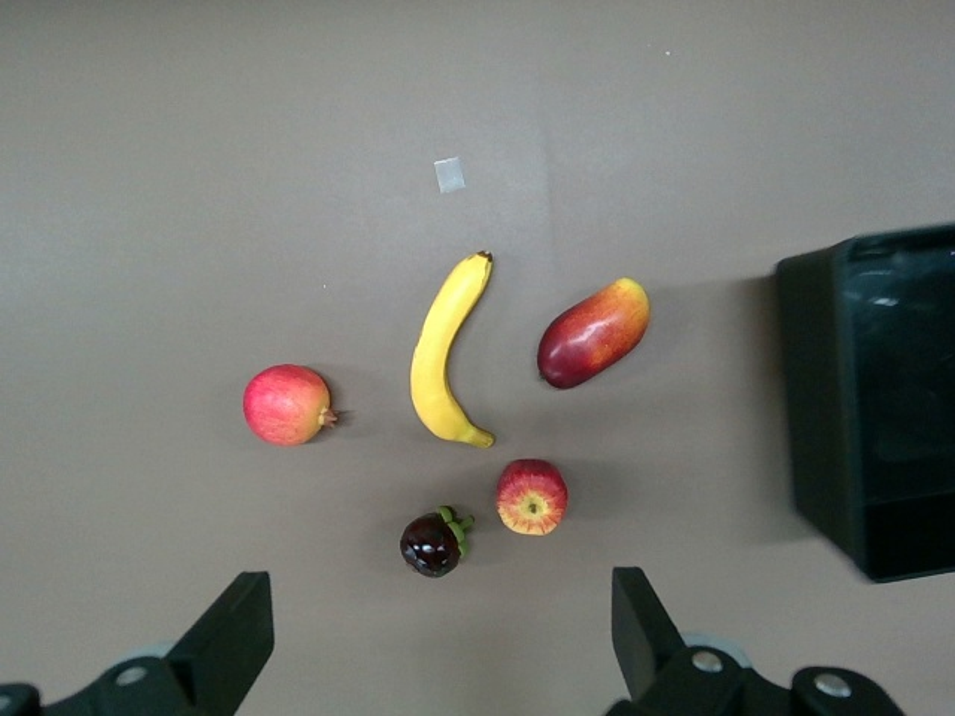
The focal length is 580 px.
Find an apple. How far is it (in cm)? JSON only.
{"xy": [533, 495], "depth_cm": 53.9}
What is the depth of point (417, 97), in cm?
54.0
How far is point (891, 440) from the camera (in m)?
0.568
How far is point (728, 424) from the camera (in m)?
0.574
